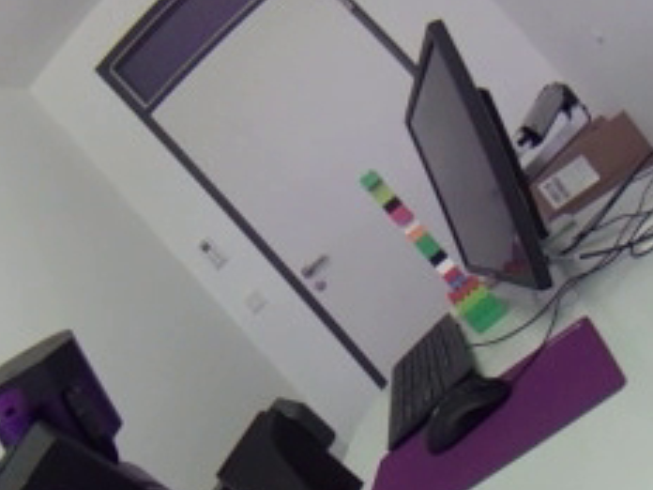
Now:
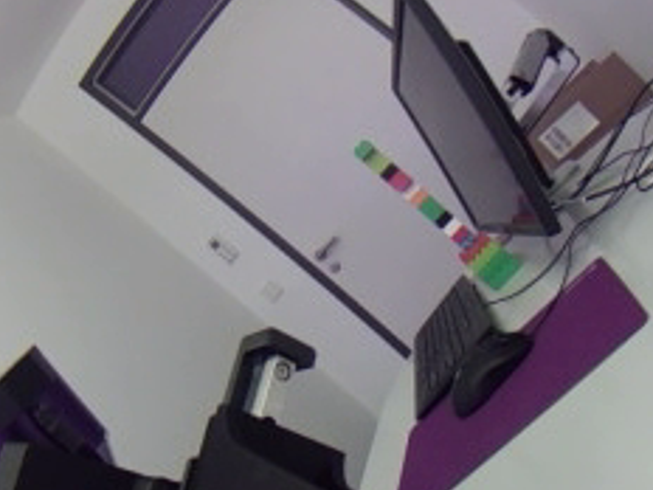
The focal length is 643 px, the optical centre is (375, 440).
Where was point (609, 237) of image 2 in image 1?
[596, 298]
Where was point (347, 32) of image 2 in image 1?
[369, 58]
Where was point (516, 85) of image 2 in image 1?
[527, 136]
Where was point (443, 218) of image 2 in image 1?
[437, 256]
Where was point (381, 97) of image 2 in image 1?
[393, 128]
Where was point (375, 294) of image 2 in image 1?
[357, 319]
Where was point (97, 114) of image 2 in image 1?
[109, 100]
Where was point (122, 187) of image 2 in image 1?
[122, 177]
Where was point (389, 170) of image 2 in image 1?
[392, 203]
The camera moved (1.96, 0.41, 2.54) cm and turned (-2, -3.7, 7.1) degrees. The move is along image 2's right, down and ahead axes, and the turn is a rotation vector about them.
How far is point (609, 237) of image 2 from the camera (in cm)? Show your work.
Match in image 1: (596, 298)
Lens distortion: too large to triangulate
Depth ~ 75.6 cm
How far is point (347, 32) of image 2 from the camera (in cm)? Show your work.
Match in image 1: (369, 58)
Lens distortion: too large to triangulate
Depth ~ 215.2 cm
